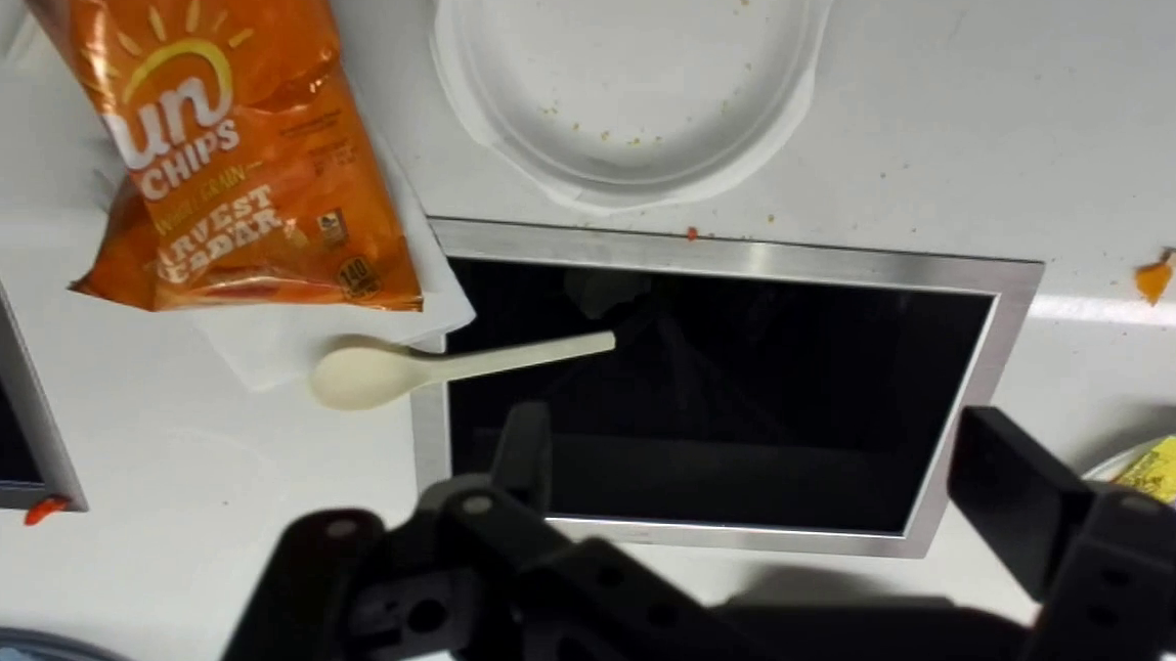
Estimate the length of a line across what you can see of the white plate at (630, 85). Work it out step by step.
Physical span ≈ 14.4 cm
Edges: (448, 98), (811, 98)
Span in pixels = 811 − 448 = 363 px
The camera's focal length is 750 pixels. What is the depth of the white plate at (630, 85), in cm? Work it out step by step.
Depth = focal length × physical span / span in pixels = 750 × 14.4 / 363 = 29.8 cm
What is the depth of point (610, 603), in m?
0.09
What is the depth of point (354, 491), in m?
0.41
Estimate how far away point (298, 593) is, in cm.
9.4
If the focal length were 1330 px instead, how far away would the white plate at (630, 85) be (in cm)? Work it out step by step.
Depth = focal length × physical span / span in pixels = 1330 × 14.4 / 363 = 52.8 cm
